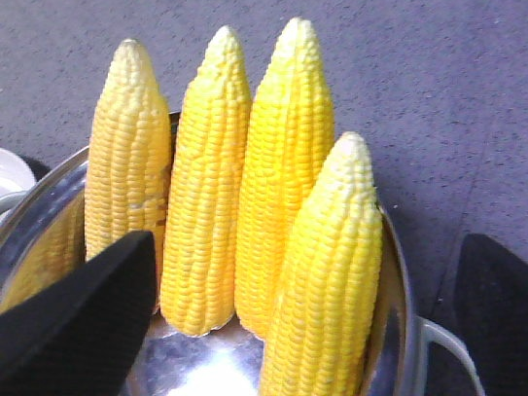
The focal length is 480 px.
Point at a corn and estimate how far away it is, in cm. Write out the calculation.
Position in the image: (199, 240)
Opposite edges: (194, 335), (219, 29)
Span in the image = sqrt((219 - 194)^2 + (335 - 29)^2) = 307 px
Physical span ≈ 17.7 cm
Distance from the camera = focal length * physical span / span in the image = 480 * 17.7 / 307 = 27.7 cm
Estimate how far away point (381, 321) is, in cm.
22.2
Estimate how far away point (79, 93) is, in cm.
52.6
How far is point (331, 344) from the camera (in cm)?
21.2
